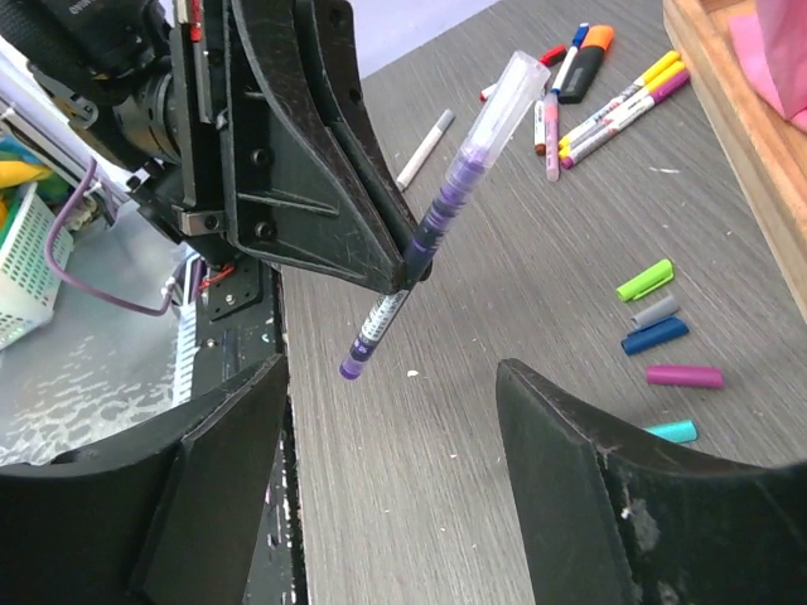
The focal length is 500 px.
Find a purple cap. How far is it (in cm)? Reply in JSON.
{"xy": [682, 76], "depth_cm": 44.6}
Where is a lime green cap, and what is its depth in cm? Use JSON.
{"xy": [657, 276], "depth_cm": 35.2}
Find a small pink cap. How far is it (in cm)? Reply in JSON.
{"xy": [699, 377], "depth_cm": 30.3}
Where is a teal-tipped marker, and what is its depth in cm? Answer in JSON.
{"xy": [682, 431], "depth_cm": 29.2}
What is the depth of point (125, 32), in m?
0.22
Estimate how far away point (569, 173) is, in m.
0.45
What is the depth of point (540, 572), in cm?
10.6
